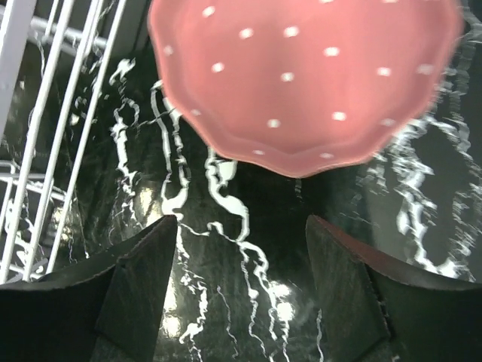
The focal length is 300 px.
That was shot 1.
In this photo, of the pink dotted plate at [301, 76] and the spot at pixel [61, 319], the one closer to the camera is the spot at pixel [61, 319].
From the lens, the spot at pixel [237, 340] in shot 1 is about 23.2 cm away.
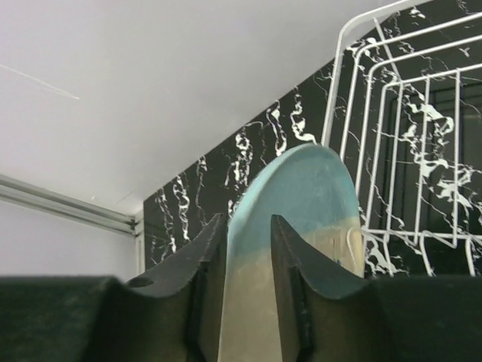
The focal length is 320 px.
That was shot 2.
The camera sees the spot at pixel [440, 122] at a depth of 35.7 cm.
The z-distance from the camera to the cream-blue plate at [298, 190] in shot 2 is 19.9 cm.
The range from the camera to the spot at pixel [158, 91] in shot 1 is 22.1 cm.
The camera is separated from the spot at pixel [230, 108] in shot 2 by 54.3 cm.
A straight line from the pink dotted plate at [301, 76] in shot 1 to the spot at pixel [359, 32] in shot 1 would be 4.9 cm long.
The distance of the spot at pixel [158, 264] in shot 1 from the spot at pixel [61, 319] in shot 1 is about 6.1 cm.
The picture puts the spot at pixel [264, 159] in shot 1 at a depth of 20.2 cm.
